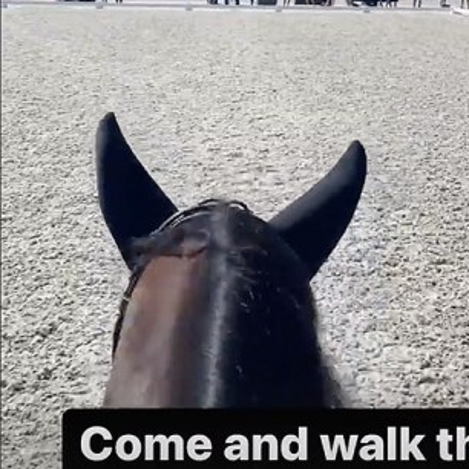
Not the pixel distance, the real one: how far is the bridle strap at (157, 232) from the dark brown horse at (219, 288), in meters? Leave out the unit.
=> 0.15
